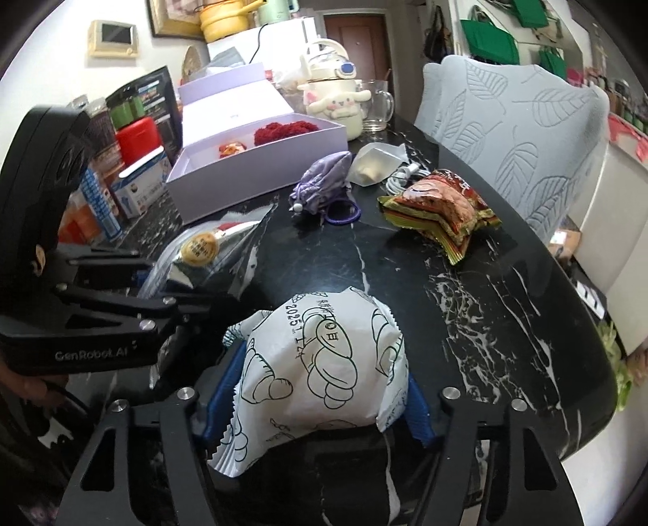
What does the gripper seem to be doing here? It seems to be picking up or putting down a packet on the table.
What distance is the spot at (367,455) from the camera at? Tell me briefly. I'd say 9.0 cm.
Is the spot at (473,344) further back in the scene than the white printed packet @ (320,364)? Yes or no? yes
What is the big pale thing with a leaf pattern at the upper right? A chair back
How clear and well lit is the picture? The picture is mostly clear and evenly lit, with some glare on the shiny tabletop.
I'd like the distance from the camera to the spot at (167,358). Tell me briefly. Around 13.0 cm.
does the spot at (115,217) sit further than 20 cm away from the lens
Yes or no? yes
